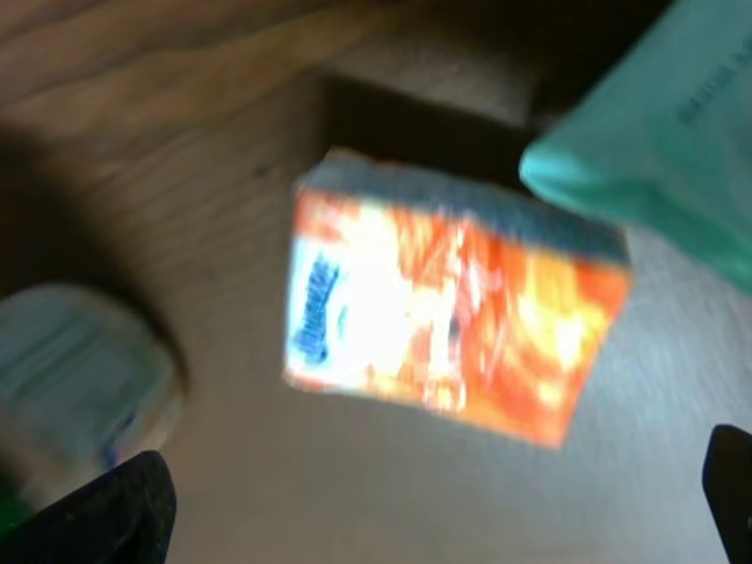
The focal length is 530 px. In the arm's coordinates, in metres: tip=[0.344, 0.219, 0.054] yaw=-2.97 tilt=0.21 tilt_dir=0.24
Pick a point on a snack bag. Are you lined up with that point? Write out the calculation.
Snack bag: at (458, 285)
Where the gripper would land: (449, 392)
Offset right in the picture ≈ 0.002 m
Offset up in the picture ≈ 0.027 m
Picture right, in the arm's axes = (cos(yaw), sin(yaw)) = (cos(-2.97), sin(-2.97)) = (-0.985, -0.171)
Picture up, in the arm's axes = (-sin(yaw), cos(yaw)) = (0.171, -0.985)
Move = offset right × picture right + offset up × picture up = 0.002 × (-0.985, -0.171) + 0.027 × (0.171, -0.985) = (0.003, -0.027) m
Target = tip + move = (0.344, 0.219) + (0.003, -0.027) = (0.347, 0.192) m
Length of the move = √(0.003² + (-0.027)²) = 0.027 m
Lined up (within 0.02 m)? 0.027 ≥ 0.02, so no
